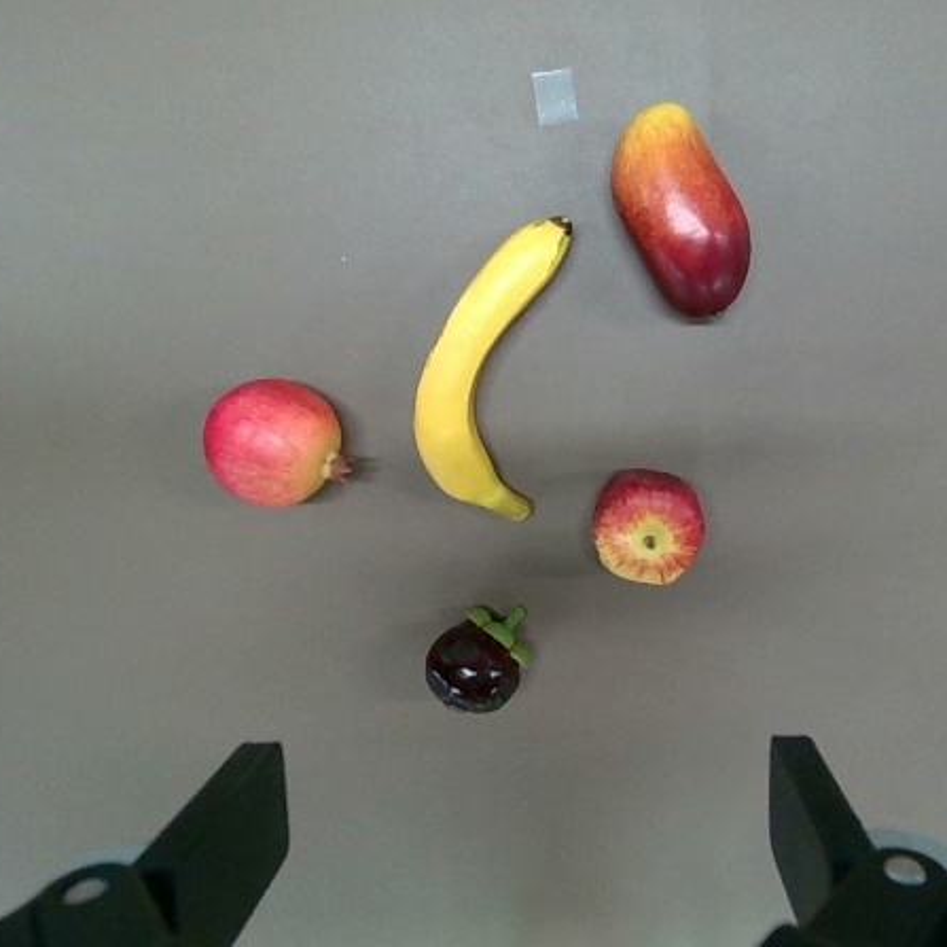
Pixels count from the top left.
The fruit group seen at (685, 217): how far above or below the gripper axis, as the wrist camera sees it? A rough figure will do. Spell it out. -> sixteen centimetres up
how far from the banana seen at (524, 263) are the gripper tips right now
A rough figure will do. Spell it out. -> thirty-six centimetres
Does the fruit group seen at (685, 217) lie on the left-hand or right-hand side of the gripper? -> right
